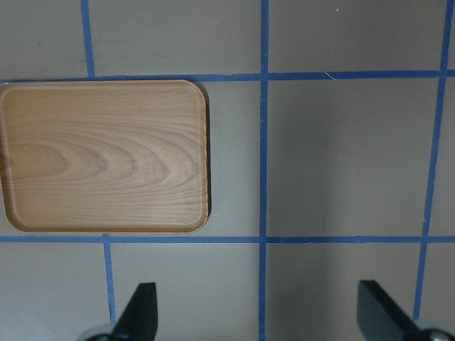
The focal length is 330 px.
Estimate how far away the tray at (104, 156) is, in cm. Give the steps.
True span ≈ 22.1 cm
Edges: (104, 82), (104, 231)
Span in the image = 231 - 82 = 149 px
Depth = focal length · true span / span in the image = 330 · 22.1 / 149 = 48.9 cm
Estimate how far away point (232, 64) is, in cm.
45.4
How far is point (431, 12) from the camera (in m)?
0.431
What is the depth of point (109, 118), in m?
0.473
